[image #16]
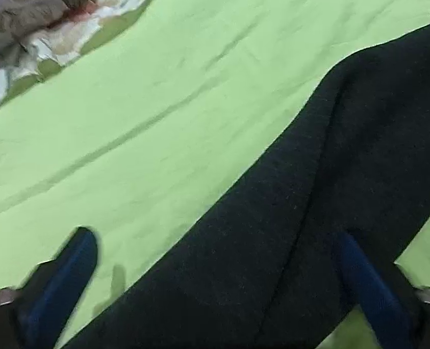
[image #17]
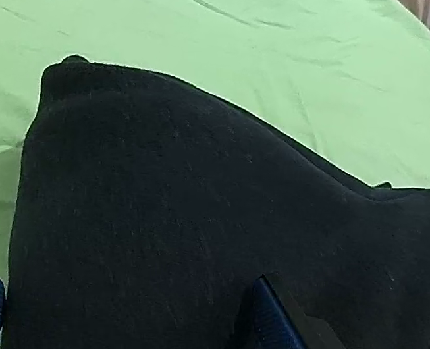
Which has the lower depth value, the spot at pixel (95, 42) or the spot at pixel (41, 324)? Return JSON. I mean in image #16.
{"value": "spot at pixel (41, 324)"}
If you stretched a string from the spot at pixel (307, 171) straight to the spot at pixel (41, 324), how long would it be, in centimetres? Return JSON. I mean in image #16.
{"value_cm": 10.5}
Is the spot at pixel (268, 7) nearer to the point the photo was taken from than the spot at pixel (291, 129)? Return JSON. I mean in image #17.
{"value": false}
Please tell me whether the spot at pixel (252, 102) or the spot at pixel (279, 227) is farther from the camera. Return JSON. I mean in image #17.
{"value": "spot at pixel (252, 102)"}
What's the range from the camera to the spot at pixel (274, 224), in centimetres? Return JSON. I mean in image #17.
{"value_cm": 13.7}
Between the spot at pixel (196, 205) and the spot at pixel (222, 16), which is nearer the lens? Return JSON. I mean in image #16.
{"value": "spot at pixel (196, 205)"}
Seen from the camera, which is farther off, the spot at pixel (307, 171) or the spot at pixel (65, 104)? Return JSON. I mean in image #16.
{"value": "spot at pixel (65, 104)"}
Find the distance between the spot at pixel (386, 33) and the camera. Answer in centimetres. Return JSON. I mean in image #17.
{"value_cm": 57.5}
